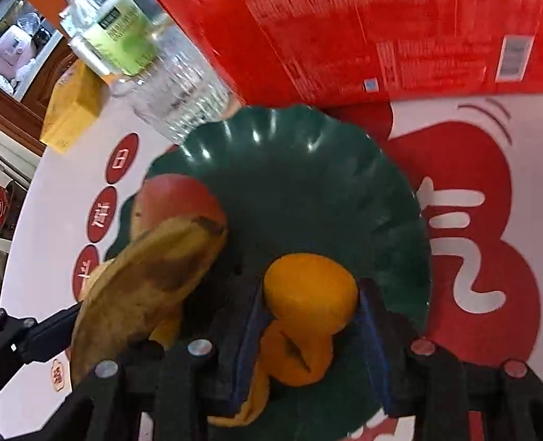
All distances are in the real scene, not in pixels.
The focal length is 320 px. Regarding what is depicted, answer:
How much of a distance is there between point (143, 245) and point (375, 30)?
0.157 m

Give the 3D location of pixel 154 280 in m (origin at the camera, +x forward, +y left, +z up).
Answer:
(0.112, 0.044, -0.023)

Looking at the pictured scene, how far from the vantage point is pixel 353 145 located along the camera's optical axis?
185mm

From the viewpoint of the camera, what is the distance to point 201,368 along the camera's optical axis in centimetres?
7.5

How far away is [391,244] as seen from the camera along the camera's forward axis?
0.528 feet

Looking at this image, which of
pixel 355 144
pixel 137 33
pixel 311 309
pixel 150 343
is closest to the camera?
pixel 311 309

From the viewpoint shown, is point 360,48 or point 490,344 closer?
point 490,344

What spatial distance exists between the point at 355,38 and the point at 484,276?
0.155 meters

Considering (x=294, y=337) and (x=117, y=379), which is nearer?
(x=117, y=379)

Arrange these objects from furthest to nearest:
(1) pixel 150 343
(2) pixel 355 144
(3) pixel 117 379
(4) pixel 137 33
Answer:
(4) pixel 137 33 > (2) pixel 355 144 > (1) pixel 150 343 > (3) pixel 117 379

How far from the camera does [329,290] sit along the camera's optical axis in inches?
4.07

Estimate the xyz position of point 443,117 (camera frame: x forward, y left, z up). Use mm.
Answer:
(189, -119, 72)

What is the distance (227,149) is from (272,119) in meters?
0.042

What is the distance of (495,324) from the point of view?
0.450 feet

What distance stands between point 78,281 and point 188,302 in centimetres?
17.2

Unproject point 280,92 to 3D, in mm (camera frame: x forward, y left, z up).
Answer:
(212, -5, 90)

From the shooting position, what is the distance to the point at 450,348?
0.145 metres

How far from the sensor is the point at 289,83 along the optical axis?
201mm

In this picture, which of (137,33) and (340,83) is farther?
(137,33)

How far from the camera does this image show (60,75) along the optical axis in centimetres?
101.6

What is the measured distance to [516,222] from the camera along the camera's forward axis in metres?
0.148

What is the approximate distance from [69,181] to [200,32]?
319 millimetres

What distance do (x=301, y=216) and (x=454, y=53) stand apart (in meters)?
0.142
